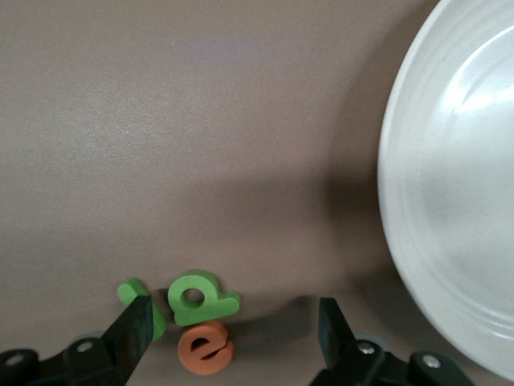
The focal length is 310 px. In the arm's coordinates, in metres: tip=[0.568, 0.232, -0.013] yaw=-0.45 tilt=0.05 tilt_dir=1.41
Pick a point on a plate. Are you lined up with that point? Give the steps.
Plate: pixel (446, 154)
Where the gripper would land: (238, 307)
Gap right in the picture ≈ 0.099 m
Gap up in the picture ≈ 0.078 m
Picture right, in the arm's axes = (cos(yaw), sin(yaw)) = (cos(-0.45), sin(-0.45)) = (0.900, -0.435)
Picture up, in the arm's axes = (-sin(yaw), cos(yaw)) = (0.435, 0.900)
Move = gap right * picture right + gap up * picture up = 0.099 * (0.900, -0.435) + 0.078 * (0.435, 0.900) = (0.123, 0.027) m
Target = tip + move = (0.568, 0.232) + (0.123, 0.027) = (0.691, 0.259) m
Length of the move = sqrt(0.123^2 + 0.027^2) = 0.126 m
Lined up (within 0.02 m)? 0.126 >= 0.02, so no
